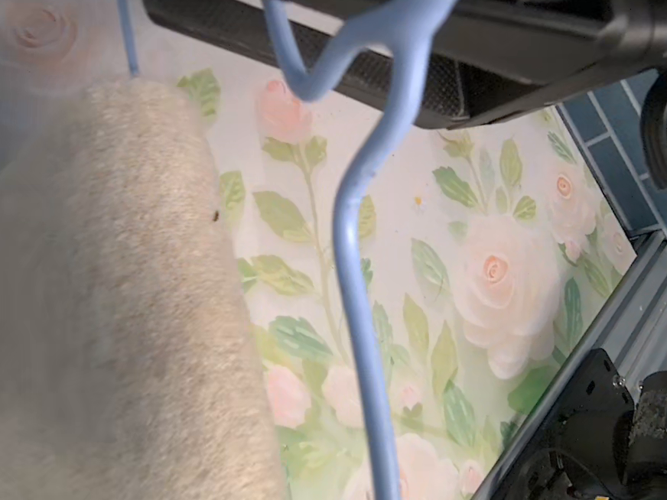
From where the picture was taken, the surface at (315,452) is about 0.34 meters away.
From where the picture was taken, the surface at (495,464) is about 0.41 meters away.
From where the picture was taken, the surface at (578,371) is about 0.46 meters away.
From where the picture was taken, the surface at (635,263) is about 0.56 meters away.
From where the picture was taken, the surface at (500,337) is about 0.43 meters away.
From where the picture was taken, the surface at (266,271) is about 0.35 meters away.
